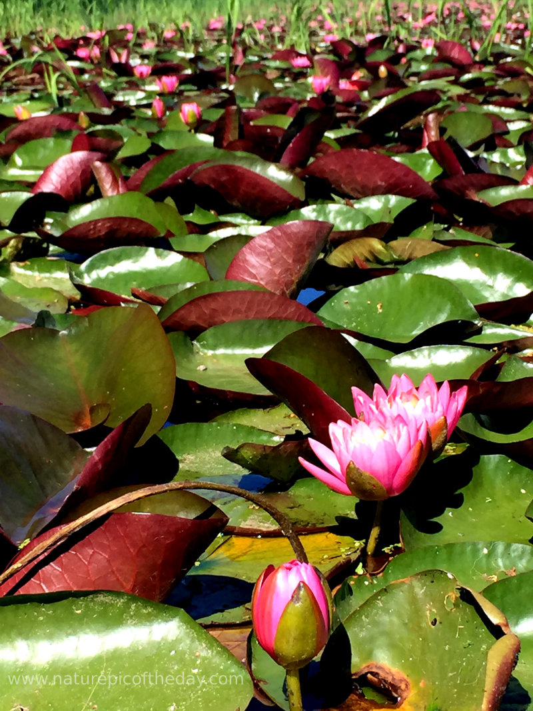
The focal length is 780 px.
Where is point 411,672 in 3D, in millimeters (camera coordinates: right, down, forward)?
(114, 249, 609)

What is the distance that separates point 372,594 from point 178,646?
0.19 metres

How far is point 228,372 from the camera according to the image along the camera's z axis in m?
1.10

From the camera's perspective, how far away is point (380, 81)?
11.5 ft

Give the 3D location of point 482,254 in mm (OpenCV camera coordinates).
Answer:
(370, -174, 1330)

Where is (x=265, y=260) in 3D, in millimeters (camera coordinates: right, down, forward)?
(-2, -158, 1298)

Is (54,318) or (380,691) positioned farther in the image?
(54,318)

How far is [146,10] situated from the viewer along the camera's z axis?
745 centimetres

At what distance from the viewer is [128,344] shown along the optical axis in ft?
3.25

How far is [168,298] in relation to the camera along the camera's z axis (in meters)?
1.27

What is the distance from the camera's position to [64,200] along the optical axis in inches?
72.2

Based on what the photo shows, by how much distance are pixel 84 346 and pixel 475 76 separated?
3.18 meters

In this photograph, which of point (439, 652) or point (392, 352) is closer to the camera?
point (439, 652)

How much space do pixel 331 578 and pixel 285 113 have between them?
259cm

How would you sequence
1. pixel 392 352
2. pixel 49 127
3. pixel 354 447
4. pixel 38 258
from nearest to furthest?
pixel 354 447
pixel 392 352
pixel 38 258
pixel 49 127

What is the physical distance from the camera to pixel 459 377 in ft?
3.25

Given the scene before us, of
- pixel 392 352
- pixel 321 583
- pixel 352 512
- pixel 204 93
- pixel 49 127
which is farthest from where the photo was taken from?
pixel 204 93

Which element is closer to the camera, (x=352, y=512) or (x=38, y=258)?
(x=352, y=512)

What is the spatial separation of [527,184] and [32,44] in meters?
4.96

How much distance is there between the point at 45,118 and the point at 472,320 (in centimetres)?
199

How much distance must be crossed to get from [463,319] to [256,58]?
188 inches

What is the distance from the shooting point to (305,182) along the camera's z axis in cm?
194

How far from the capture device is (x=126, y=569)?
2.15 feet
